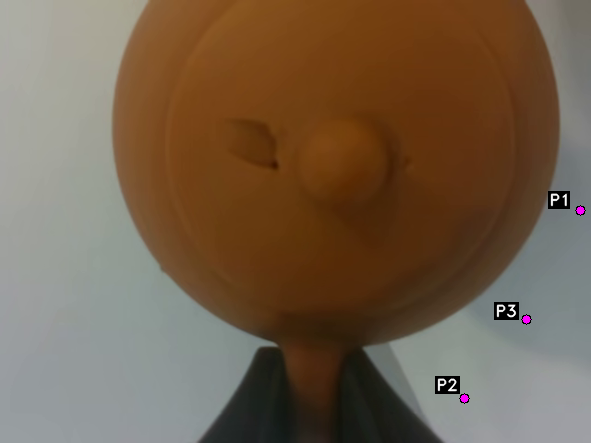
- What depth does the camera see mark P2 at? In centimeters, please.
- 24.8 centimeters.
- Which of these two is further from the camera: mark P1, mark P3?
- Mark P3.
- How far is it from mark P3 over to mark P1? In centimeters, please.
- 5.2 centimeters.
